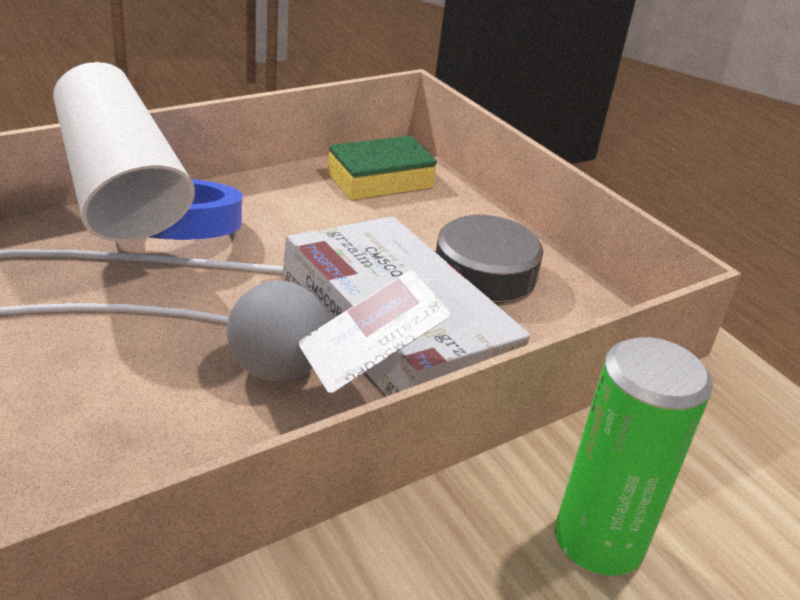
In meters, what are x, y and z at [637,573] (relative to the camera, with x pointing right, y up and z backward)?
(0.134, -0.154, -0.504)

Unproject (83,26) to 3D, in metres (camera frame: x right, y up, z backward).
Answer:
(-1.065, 0.920, -3.013)

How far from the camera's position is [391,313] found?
1.808 feet

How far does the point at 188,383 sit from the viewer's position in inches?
23.21

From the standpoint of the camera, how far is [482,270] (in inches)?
26.78

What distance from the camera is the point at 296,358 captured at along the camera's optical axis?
0.566 m

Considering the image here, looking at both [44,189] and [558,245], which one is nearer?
[44,189]

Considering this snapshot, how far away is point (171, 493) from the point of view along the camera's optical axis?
42.8cm

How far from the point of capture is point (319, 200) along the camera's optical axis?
0.804 m

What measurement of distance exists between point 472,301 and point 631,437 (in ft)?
0.699

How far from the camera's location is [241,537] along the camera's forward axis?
1.564 ft

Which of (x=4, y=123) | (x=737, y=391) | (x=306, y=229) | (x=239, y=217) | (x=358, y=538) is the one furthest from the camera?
(x=4, y=123)

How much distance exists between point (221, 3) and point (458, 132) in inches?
108.60

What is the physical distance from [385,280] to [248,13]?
2.214 metres

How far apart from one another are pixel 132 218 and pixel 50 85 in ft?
7.178

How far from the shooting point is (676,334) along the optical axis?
0.632 meters

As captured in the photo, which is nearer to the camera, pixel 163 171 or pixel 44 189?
pixel 163 171
